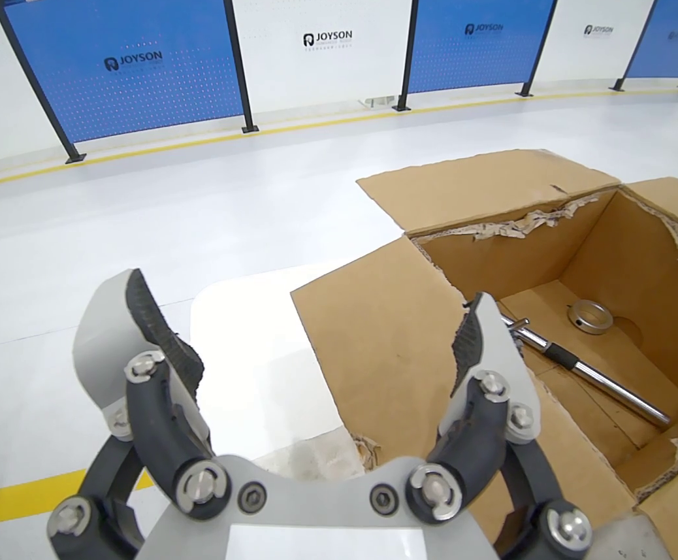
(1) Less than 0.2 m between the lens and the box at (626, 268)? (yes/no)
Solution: no
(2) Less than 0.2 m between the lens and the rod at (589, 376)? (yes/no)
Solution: no
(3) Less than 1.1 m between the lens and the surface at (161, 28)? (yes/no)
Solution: no
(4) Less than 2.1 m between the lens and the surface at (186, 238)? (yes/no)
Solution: yes
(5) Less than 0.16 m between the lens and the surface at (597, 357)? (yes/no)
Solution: no
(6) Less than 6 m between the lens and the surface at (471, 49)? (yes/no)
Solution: yes
